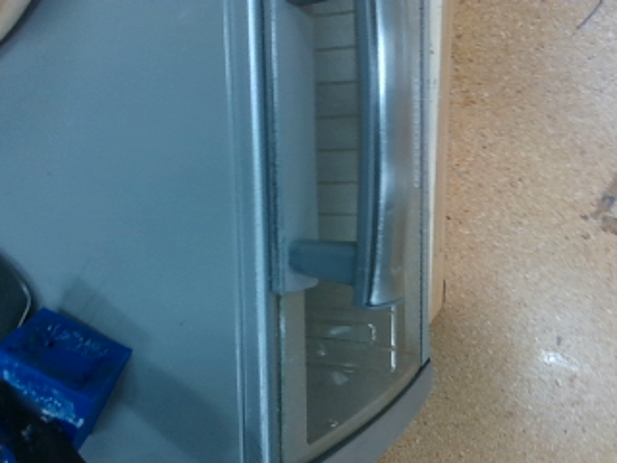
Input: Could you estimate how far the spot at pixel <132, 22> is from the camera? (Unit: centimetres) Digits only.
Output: 23.0
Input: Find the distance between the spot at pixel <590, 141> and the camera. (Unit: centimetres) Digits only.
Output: 40.6
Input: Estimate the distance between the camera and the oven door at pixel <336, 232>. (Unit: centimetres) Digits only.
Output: 34.2
